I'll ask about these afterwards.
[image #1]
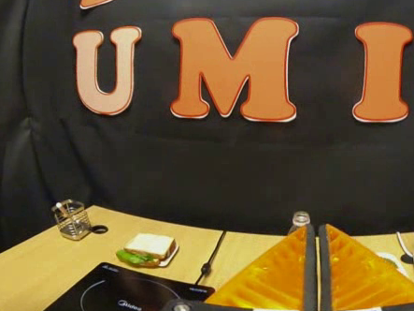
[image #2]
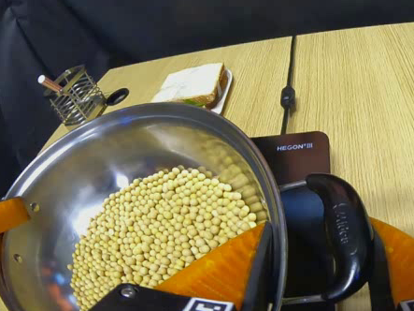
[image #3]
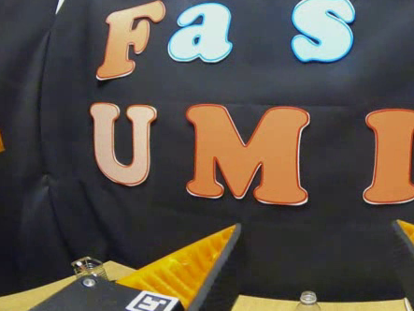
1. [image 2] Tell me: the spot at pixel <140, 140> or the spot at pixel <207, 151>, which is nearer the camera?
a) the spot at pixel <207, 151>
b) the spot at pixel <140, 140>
a)
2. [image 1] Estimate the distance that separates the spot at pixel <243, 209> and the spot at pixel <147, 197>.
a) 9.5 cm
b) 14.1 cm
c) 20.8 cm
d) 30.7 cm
d)
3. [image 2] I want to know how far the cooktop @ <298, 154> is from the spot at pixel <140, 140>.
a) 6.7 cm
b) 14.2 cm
b)
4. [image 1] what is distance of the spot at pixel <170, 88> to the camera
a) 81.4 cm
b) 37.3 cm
a)
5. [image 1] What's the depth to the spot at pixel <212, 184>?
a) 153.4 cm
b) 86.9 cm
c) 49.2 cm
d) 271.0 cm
b)
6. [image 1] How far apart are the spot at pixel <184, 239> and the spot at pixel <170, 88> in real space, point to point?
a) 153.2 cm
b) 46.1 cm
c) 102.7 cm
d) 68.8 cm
b)
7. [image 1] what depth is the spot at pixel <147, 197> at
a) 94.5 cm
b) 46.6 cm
a)
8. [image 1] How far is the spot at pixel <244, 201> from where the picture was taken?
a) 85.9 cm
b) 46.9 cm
a)
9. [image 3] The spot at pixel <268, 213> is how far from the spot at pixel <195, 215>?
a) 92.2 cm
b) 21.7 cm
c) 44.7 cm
b)
